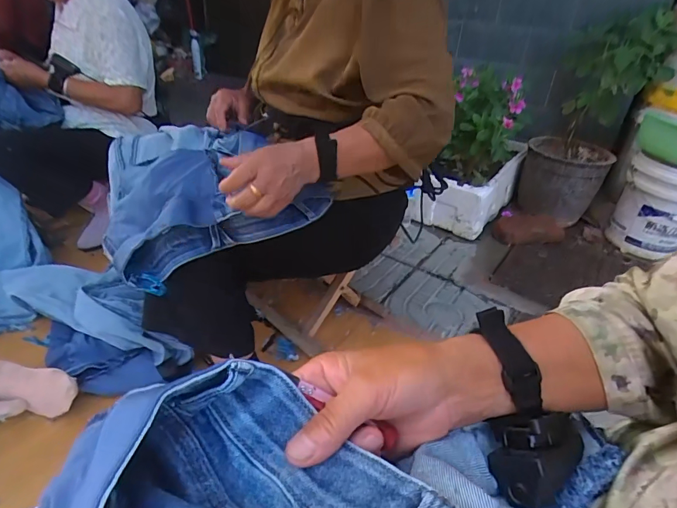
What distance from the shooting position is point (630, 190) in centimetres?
141.3

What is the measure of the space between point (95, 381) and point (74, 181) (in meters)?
0.71

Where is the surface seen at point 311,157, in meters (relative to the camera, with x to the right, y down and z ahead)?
(-0.036, -0.129, 0.560)

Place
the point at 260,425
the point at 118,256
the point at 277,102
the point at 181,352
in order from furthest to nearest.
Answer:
the point at 181,352 → the point at 277,102 → the point at 118,256 → the point at 260,425

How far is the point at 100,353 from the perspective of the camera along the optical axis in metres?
0.85

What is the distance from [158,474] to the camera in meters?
0.21

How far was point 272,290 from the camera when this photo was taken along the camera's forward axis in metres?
1.05

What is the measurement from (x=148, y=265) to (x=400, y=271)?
77.5 centimetres

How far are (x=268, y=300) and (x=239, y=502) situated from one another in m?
0.84

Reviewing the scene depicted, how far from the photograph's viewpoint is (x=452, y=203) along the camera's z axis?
4.510 feet

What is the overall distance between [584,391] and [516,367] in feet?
0.19

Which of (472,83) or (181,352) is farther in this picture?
(472,83)

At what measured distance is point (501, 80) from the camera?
1.52m

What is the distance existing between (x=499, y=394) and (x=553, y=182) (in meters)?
1.37

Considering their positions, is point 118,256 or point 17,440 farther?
point 17,440

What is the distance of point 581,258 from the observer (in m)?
1.39

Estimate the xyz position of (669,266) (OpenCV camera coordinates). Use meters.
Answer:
(0.235, 0.009, 0.298)

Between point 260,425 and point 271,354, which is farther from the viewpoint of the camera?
point 271,354

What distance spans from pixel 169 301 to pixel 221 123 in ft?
1.17

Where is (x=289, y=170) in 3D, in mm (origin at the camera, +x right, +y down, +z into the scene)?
(-63, -106, 533)

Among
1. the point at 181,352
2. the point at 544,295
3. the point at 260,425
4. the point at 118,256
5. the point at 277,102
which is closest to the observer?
the point at 260,425

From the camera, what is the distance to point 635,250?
1.42 meters

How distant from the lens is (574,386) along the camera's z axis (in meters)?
0.28
